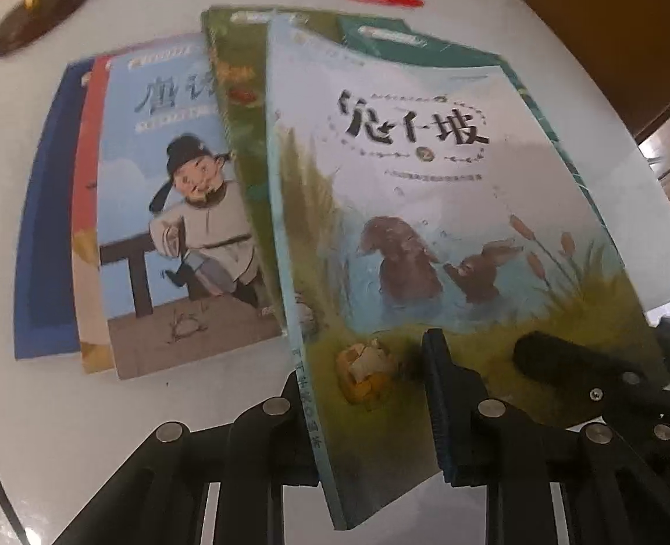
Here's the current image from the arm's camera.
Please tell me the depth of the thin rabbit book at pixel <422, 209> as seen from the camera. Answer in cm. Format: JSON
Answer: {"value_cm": 15.6}
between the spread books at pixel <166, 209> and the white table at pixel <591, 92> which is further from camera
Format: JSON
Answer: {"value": "white table"}
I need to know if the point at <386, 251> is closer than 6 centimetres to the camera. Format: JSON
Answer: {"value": false}
